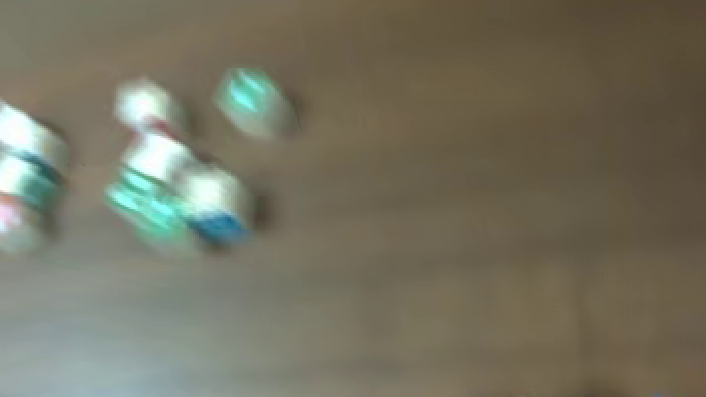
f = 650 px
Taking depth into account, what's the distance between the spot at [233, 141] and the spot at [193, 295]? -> approximately 12.3 cm
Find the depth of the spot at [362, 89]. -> approximately 45.8 cm
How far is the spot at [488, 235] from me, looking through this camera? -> approximately 36.8 cm
